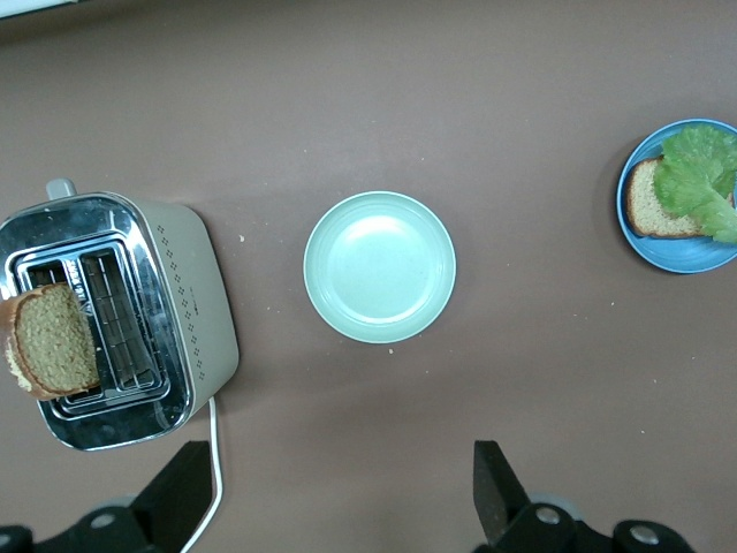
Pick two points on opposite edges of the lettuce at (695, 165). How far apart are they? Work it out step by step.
Real size ≈ 12.4 cm
Edges: (695, 125), (695, 220)
Size in the image = 220 − 125 = 95 px
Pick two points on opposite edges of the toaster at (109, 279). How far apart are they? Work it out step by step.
Real size ≈ 24.5 cm
Edges: (81, 194), (161, 435)
Size in the image = √((161 − 81)² + (435 − 194)²) = 254 px
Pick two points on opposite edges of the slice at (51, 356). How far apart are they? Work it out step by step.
Real size ≈ 10.0 cm
Edges: (29, 291), (64, 395)
Size in the image = √((64 − 29)² + (395 − 291)²) = 110 px
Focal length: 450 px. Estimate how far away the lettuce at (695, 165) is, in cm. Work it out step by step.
Distance = focal length × real size ÷ size in the image = 450 × 12.4 ÷ 95 = 58.7 cm
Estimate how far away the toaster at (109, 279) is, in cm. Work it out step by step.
Distance = focal length × real size ÷ size in the image = 450 × 24.5 ÷ 254 = 43.4 cm
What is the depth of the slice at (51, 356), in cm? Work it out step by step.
Distance = focal length × real size ÷ size in the image = 450 × 10.0 ÷ 110 = 40.9 cm
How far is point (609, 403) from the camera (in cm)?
62.6
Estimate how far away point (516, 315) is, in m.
0.614
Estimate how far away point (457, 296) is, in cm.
61.1
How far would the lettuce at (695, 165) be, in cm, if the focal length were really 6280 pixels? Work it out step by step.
Distance = focal length × real size ÷ size in the image = 6280 × 12.4 ÷ 95 = 819.7 cm
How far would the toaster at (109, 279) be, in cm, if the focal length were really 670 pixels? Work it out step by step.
Distance = focal length × real size ÷ size in the image = 670 × 24.5 ÷ 254 = 64.6 cm
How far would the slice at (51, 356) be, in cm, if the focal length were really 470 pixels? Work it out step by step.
Distance = focal length × real size ÷ size in the image = 470 × 10.0 ÷ 110 = 42.7 cm
